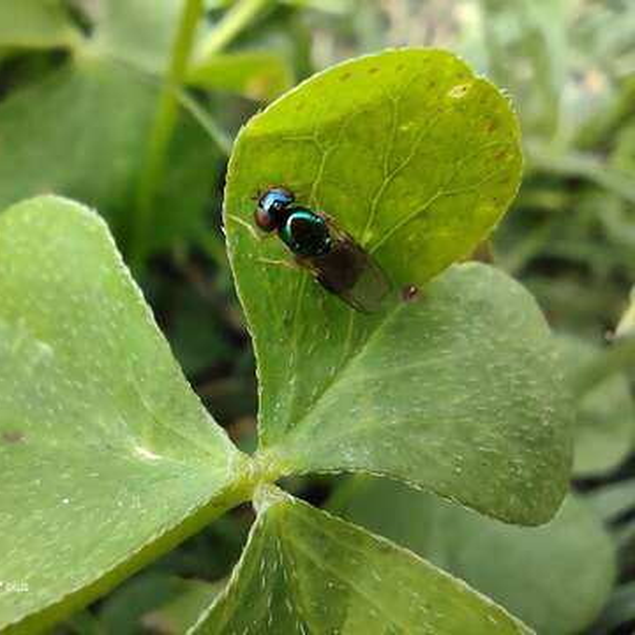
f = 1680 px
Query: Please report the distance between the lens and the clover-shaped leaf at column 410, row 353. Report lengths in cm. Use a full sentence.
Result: The z-distance from the camera to the clover-shaped leaf at column 410, row 353 is 4.9 cm.
